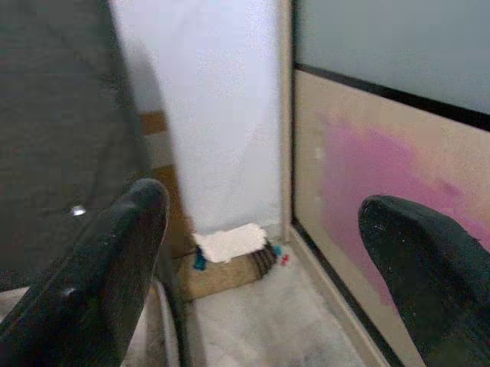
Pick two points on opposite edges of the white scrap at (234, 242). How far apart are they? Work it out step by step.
Actual span ≈ 22.9 cm
Opposite edges: (201, 249), (264, 237)
Span in the image = sqrt((264 - 201)^2 + (249 - 237)^2) = 64 px
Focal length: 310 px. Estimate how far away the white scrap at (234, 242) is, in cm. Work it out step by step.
Distance = focal length * actual span / span in the image = 310 * 22.9 / 64 = 110.9 cm
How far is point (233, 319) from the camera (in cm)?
96.4
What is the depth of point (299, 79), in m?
0.904
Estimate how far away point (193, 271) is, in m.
1.085
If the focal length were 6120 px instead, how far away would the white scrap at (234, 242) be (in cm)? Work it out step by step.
Distance = focal length * actual span / span in the image = 6120 * 22.9 / 64 = 2189.8 cm
